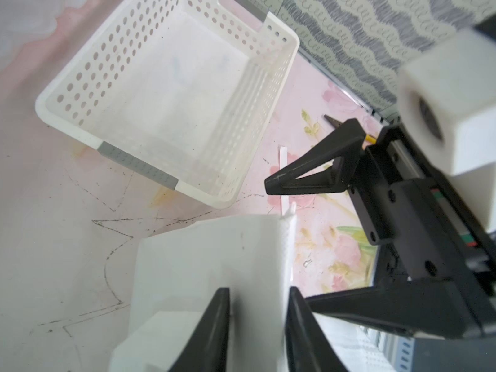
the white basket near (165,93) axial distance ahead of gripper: 283 mm
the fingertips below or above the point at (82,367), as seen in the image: above
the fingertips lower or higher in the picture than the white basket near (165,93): lower
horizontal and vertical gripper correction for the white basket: 142 mm to the left, 55 mm up
